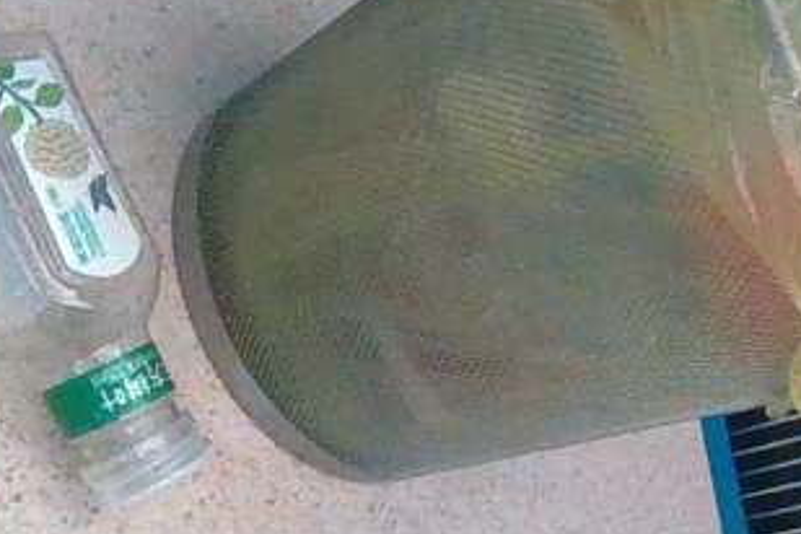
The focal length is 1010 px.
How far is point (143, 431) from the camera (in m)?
0.34
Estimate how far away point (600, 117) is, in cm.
31.6
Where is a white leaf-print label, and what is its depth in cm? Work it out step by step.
Pixel: (81, 200)
Edges: (14, 60), (115, 273)
Size in pixels = √((115 - 14)² + (273 - 60)²) = 236 px
Physical size ≈ 7.7 cm
Depth = focal length · physical size / size in pixels = 1010 · 7.7 / 236 = 33.0 cm
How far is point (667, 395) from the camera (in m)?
0.38
